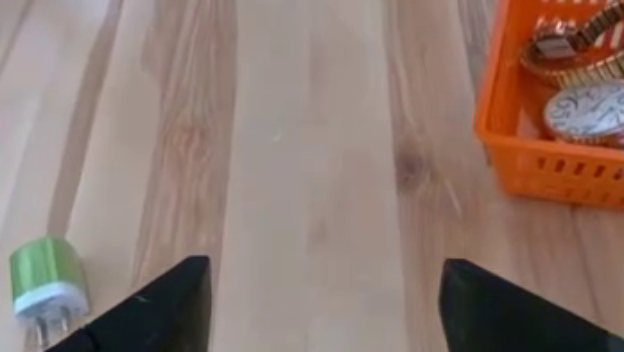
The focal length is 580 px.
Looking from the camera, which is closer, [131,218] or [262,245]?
[262,245]

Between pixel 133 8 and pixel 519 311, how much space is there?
1.241 feet

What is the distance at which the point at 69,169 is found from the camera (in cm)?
33.3

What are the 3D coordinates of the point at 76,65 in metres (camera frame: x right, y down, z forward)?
(-0.158, -0.074, 0.380)

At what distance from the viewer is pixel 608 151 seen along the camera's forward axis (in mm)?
219

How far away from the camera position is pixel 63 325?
0.274 metres

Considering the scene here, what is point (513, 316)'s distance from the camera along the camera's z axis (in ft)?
0.269

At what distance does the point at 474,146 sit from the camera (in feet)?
0.963

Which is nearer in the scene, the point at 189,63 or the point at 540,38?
the point at 540,38

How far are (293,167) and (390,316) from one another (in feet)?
0.306

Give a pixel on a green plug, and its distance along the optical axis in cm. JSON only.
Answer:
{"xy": [43, 282], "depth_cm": 25.9}

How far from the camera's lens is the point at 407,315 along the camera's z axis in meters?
0.254

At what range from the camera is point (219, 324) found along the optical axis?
0.266 metres

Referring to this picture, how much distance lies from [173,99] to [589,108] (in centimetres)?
22.2

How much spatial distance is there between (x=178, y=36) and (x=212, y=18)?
0.083 ft

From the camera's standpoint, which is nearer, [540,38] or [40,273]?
[40,273]

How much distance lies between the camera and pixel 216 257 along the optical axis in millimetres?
285

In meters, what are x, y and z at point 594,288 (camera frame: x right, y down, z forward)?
(0.116, 0.046, 0.247)
